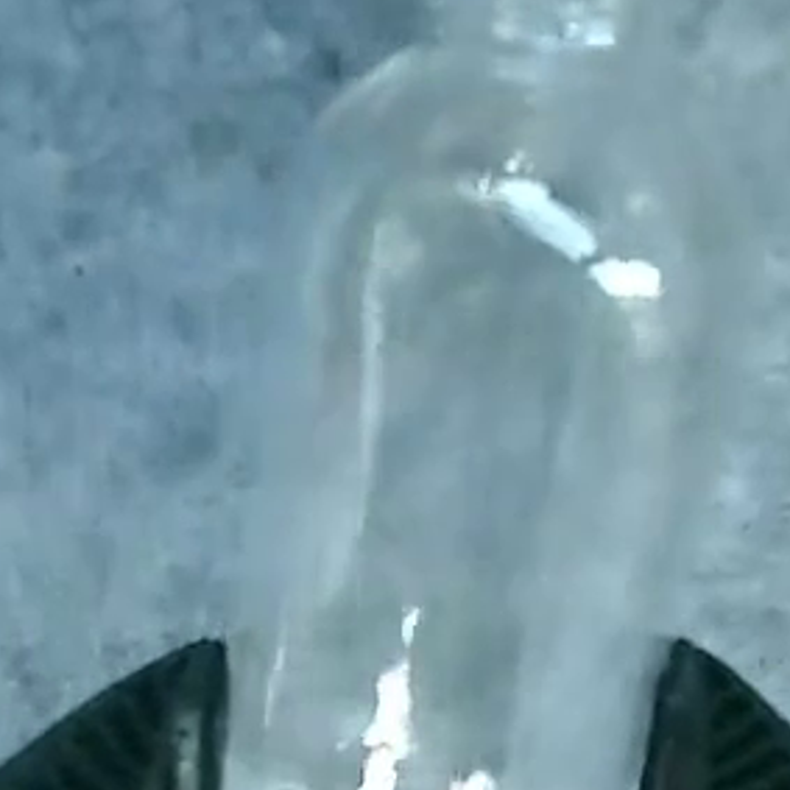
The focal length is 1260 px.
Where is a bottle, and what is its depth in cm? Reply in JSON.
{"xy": [515, 291], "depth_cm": 12.4}
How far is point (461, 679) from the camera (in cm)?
13.9
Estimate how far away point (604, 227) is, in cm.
12.4
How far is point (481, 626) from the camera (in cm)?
13.7
